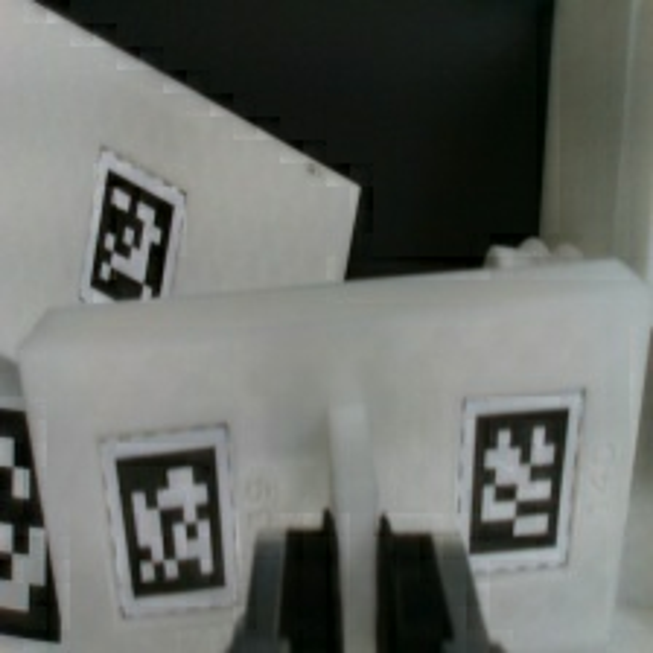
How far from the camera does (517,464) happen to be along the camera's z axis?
0.282ft

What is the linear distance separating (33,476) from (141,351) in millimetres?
120

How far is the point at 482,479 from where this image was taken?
86 millimetres

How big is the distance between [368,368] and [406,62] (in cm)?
10.0

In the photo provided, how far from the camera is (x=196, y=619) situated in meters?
0.090

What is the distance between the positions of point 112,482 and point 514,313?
73 mm

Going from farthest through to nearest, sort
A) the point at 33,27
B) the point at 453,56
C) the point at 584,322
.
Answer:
the point at 453,56
the point at 33,27
the point at 584,322

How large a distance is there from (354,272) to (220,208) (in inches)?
2.06

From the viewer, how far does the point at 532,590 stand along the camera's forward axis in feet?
0.301

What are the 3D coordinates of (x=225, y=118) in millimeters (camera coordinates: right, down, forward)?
(-30, -33, 132)

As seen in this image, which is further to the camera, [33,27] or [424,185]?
[424,185]

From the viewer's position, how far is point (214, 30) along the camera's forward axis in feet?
0.528

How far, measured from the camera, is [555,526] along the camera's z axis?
0.089 m

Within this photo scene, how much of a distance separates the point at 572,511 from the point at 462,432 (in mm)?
24

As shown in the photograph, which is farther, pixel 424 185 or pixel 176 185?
pixel 424 185

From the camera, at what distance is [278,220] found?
133 mm

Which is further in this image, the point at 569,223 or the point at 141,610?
the point at 569,223

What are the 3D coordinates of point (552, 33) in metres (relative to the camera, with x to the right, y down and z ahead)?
(0.077, -0.056, 0.160)

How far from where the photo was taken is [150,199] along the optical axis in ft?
0.437

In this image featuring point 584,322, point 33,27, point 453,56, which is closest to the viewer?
point 584,322

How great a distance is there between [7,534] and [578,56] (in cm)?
21.6

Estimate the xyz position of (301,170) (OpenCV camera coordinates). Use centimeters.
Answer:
(-0.8, -2.5, 13.3)

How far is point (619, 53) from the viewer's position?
12.1 centimetres
